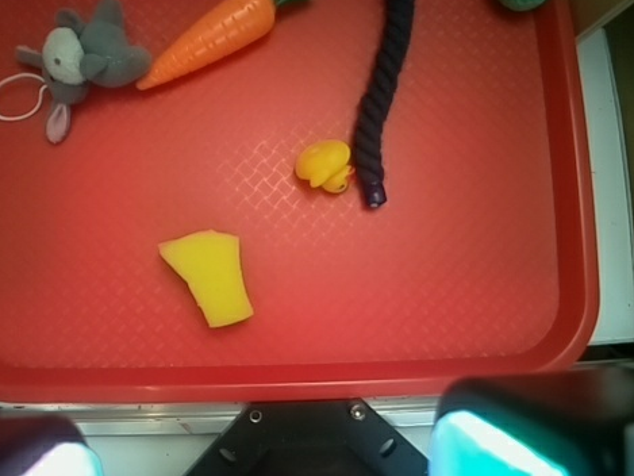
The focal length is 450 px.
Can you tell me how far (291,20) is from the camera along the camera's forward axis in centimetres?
29.1

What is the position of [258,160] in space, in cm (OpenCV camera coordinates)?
(-3.5, -4.8, 27.6)

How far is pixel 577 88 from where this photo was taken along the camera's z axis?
0.298m

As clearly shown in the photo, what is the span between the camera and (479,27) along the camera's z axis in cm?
30.9

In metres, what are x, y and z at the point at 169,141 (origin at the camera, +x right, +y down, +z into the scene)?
(-0.090, -0.060, 0.269)

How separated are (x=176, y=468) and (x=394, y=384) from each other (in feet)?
0.452

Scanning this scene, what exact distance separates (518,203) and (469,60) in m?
0.100

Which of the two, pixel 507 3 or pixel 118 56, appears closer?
pixel 118 56

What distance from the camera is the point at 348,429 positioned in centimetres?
24.6

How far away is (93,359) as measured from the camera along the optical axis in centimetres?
24.5

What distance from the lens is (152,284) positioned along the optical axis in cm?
25.6

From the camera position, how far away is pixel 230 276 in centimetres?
24.2

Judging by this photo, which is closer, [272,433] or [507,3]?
[272,433]

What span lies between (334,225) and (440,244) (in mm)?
67

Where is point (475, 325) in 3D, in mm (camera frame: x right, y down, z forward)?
(99, 54, 283)

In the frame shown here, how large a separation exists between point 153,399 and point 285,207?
13.7 cm

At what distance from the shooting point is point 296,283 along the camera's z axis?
10.61 inches

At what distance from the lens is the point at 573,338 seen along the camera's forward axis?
279 millimetres

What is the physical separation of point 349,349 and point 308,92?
0.530 feet

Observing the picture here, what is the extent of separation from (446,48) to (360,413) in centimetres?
23.8
